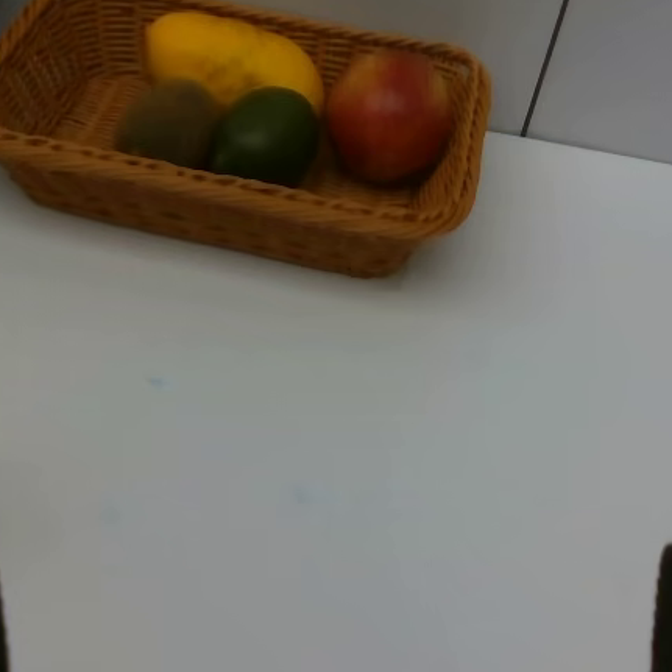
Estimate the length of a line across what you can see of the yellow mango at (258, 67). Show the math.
Actual span: about 11.6 cm
Opposite edges: (147, 46), (320, 79)
Span in pixels = sqrt((320 - 147)^2 + (79 - 46)^2) = 176 px
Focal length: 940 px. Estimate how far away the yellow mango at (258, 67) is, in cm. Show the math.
Distance = focal length * actual span / span in pixels = 940 * 11.6 / 176 = 62.0 cm
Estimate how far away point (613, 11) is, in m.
0.603
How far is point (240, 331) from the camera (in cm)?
52.4
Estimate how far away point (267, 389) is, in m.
0.496
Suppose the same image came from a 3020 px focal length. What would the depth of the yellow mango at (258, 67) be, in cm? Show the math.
Distance = focal length * actual span / span in pixels = 3020 * 11.6 / 176 = 199.0 cm
